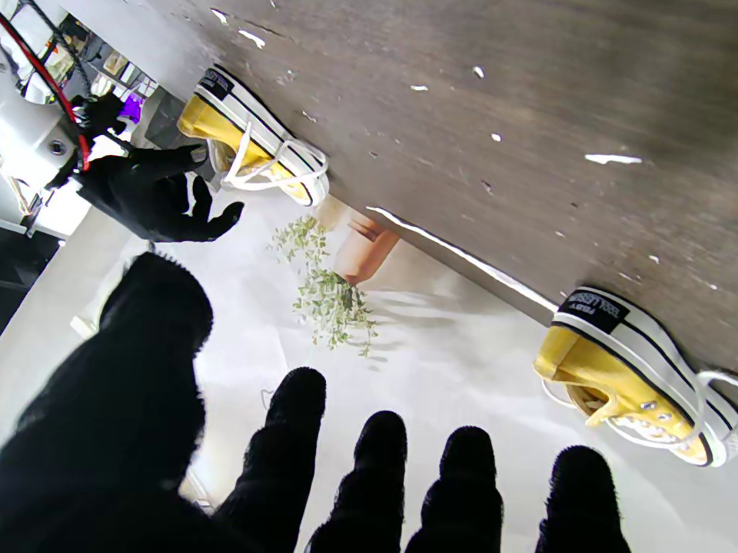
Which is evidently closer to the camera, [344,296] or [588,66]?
[588,66]

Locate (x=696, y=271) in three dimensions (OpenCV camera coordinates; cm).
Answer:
(13.4, -0.2, 17.8)

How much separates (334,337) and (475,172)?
440 mm

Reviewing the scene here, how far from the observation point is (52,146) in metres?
0.38

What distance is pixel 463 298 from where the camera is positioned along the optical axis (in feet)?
1.85

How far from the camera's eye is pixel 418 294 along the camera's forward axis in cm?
59.6

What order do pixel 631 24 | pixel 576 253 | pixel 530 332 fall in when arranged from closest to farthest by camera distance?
pixel 631 24, pixel 576 253, pixel 530 332

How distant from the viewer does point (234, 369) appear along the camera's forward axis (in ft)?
2.32

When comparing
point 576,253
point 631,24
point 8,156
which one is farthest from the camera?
point 8,156

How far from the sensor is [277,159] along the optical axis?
426mm

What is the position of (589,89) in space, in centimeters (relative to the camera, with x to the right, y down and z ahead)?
(6.2, -5.3, 12.4)

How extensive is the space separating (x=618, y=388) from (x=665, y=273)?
94 millimetres

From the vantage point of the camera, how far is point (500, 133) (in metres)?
0.19

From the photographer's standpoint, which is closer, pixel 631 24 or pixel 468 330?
pixel 631 24

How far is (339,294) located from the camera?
2.147 feet

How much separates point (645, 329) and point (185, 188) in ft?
1.41

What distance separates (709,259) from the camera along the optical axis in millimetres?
163

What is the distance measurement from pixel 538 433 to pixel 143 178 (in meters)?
0.50

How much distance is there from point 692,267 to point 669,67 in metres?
0.11

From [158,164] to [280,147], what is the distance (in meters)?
0.12

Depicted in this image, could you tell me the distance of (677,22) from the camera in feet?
0.29

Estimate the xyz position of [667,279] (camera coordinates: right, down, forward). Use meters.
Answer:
(0.140, 0.002, 0.203)
